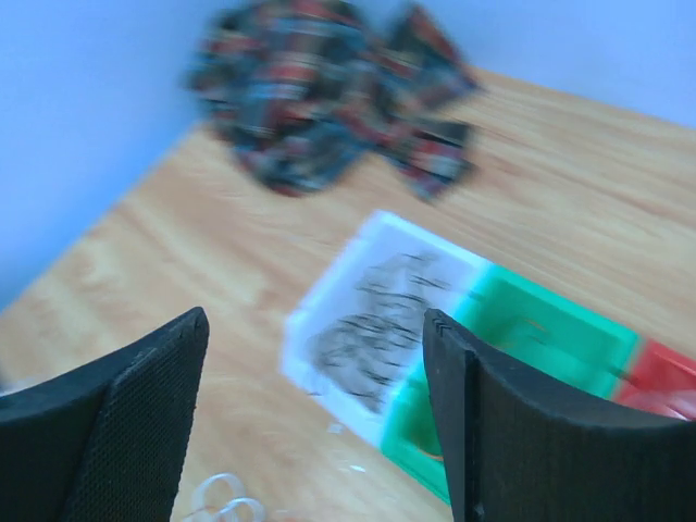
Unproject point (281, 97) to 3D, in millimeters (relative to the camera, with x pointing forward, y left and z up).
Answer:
(616, 89, 217)

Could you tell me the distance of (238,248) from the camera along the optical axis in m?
0.582

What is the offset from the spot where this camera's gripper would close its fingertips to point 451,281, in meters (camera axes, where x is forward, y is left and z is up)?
(0.286, -0.106, 0.000)

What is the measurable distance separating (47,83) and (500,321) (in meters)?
0.618

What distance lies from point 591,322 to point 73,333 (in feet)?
1.902

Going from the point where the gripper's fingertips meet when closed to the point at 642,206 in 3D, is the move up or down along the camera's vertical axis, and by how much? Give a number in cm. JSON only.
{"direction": "up", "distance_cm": 7.4}

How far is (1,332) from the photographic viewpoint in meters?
0.615

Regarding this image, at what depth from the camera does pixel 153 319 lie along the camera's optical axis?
561 millimetres

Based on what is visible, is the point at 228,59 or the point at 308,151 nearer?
the point at 308,151

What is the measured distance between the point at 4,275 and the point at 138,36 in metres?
0.395

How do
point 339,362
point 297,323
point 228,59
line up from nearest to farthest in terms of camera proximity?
point 297,323
point 339,362
point 228,59

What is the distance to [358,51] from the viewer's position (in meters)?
0.647

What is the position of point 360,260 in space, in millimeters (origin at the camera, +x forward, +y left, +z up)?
(451, -12, 1)

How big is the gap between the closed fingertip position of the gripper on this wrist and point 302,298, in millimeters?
378

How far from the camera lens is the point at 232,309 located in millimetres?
540

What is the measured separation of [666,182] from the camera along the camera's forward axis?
19.05 inches

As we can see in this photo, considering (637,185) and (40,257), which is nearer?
(637,185)

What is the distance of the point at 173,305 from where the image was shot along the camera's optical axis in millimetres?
562

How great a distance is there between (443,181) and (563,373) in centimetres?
24.6

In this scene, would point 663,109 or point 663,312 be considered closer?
point 663,312

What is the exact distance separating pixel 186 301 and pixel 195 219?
0.126 metres

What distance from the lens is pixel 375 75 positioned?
602 millimetres

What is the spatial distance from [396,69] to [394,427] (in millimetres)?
457

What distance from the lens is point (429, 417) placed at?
389 mm

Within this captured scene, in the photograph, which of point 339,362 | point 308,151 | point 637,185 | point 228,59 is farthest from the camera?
point 228,59

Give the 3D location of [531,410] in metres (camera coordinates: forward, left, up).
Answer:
(0.070, -0.027, -0.022)

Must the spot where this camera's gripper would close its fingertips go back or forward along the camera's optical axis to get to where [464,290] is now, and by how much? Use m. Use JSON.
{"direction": "forward", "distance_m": 0.245}
